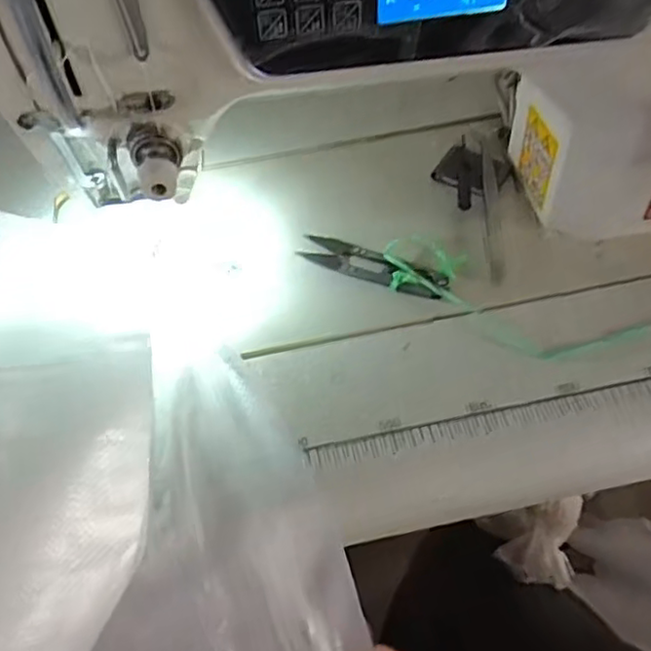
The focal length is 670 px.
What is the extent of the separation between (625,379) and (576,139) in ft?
0.442

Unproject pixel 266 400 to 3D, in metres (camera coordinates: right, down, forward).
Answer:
(-0.032, 0.040, 0.363)

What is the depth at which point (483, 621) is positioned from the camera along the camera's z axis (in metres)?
0.478

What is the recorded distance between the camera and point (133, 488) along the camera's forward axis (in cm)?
32.2

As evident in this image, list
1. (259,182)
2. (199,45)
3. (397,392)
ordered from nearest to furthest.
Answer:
(199,45)
(397,392)
(259,182)

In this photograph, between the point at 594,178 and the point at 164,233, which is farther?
the point at 164,233

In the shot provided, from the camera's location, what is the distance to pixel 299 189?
1.553 ft

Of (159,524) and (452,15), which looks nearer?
(452,15)

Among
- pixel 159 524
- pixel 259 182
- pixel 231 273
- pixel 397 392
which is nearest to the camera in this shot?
pixel 159 524

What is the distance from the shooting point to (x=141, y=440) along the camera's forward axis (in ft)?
1.076

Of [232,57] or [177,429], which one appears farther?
[177,429]

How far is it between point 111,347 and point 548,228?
0.274 m

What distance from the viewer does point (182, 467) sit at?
0.338 m

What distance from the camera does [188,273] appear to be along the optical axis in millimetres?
411

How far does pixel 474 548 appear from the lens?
0.508 metres

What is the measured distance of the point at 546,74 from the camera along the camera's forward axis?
0.344m

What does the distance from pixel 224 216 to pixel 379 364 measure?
0.156 m

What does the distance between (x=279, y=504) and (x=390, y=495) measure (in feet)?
0.186

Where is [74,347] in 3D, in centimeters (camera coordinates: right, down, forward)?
(-13.2, 1.2, 35.2)

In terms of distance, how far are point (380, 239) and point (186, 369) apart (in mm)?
151

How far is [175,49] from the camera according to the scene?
0.942 ft

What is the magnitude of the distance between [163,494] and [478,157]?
29.8 cm

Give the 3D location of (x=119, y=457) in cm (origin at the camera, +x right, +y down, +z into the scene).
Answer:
(-9.9, 6.4, 32.3)
